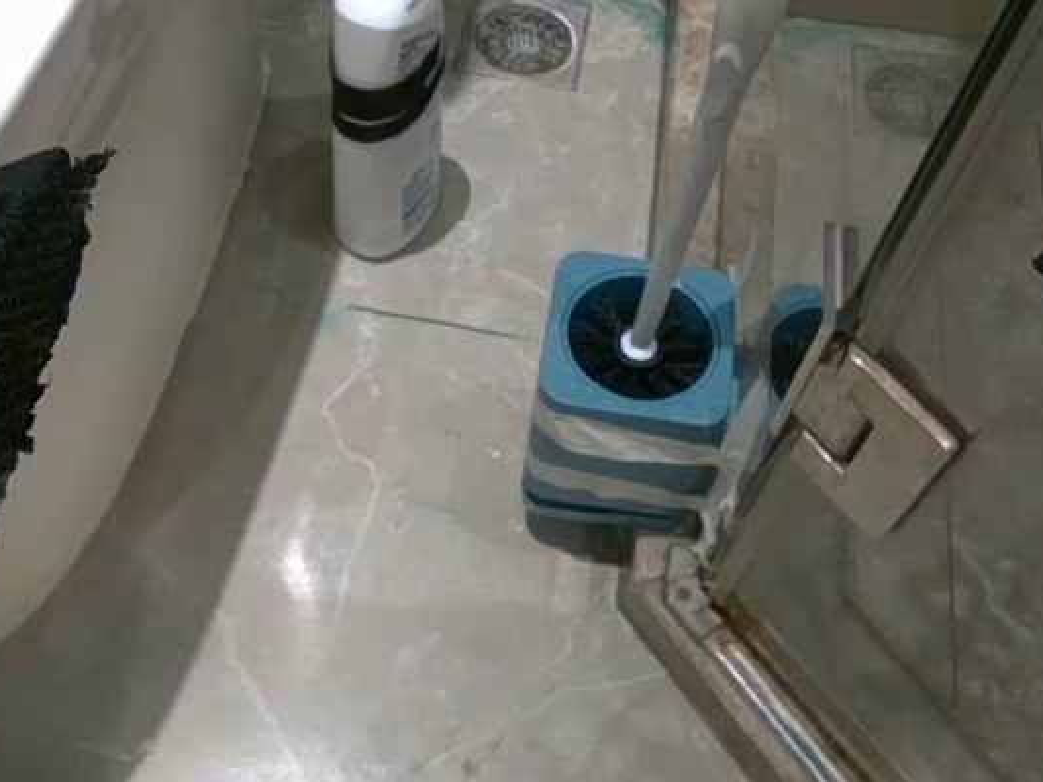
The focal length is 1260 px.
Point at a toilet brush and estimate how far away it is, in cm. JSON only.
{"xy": [642, 371], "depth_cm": 66.8}
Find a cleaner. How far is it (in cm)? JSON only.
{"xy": [389, 8], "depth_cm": 72.0}
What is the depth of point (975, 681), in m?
0.512
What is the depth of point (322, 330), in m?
0.865
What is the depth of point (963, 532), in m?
0.470
